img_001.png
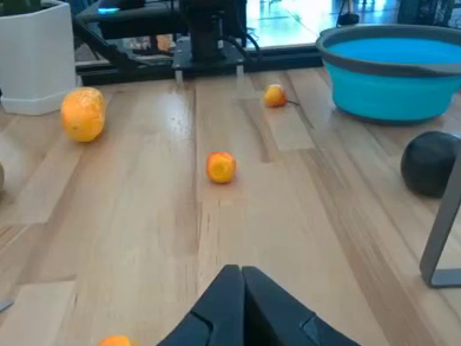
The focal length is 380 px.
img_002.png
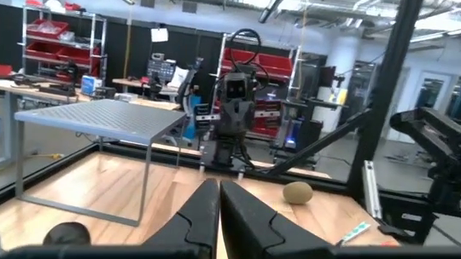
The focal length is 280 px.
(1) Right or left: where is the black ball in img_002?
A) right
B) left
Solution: B
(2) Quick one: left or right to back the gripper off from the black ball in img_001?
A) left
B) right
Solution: A
